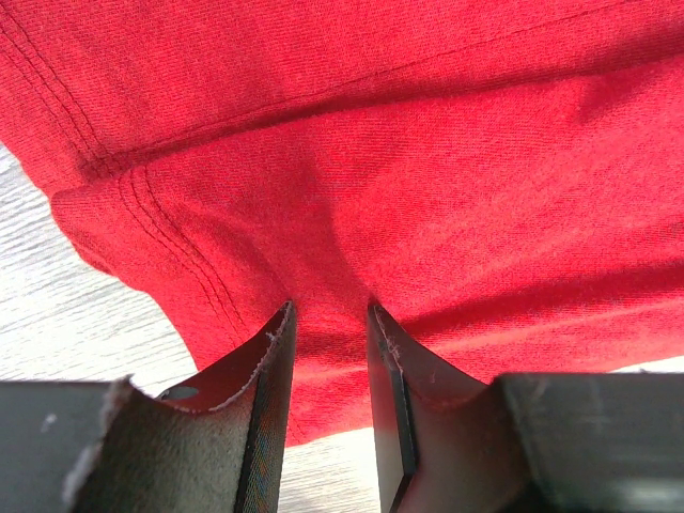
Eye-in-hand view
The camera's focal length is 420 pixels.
At what distance from the camera does the point at (475, 68) appear? Measure in cm. Just the number. -> 10.8
At what distance from the camera does the point at (419, 198) appear? Measure in cm. Just the number. -> 12.6
At what distance from the camera does the point at (29, 103) appear? Measure in cm. Just the number. -> 10.1
At what distance from the camera does the point at (290, 135) appear? Measure in cm. Just the number. -> 11.5
At what distance from the camera does the point at (612, 275) appear? Measure in cm. Just the number. -> 14.5
At what distance from the camera does the point at (325, 440) appear? Measure in cm. Just the number. -> 20.2
